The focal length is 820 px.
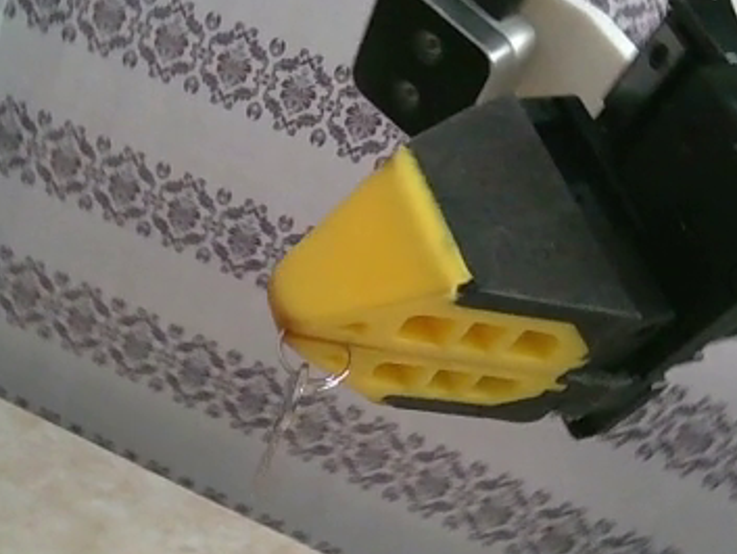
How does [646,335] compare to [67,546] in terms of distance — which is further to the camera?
[67,546]

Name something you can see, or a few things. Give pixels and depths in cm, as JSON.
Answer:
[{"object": "thin key", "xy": [287, 404], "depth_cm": 73.3}]

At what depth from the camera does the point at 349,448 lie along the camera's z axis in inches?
28.80

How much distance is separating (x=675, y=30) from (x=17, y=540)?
1.732 feet

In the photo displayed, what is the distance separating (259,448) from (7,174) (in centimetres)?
34.2

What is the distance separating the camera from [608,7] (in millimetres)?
642

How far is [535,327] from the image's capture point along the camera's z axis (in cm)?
16.1

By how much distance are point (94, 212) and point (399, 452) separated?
1.145 feet

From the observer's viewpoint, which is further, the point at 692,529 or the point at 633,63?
the point at 692,529

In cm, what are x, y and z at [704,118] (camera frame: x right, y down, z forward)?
(6.5, -3.1, 16.4)

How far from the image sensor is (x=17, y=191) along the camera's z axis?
0.746 meters

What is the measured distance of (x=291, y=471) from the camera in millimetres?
744

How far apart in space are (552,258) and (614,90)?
0.056 metres

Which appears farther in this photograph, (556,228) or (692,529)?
(692,529)

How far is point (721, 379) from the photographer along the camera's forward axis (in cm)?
66.8

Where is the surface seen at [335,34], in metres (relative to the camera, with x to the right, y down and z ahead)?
(-0.028, -0.197, 0.679)

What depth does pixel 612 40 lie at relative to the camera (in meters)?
0.214

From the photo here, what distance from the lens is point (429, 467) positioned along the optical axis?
2.368 ft
